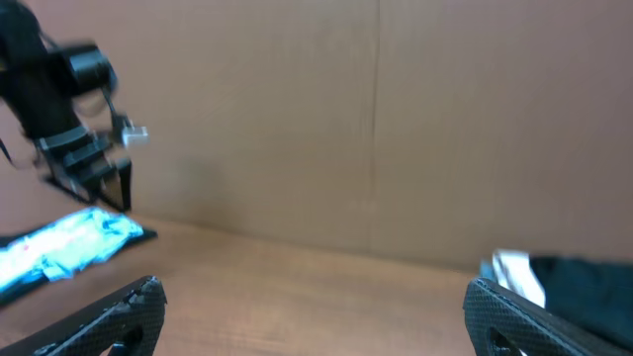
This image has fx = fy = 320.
Quick sanity check: is the black fabric @ (x=587, y=287) closer than 31 centimetres to the end effector tips?
no
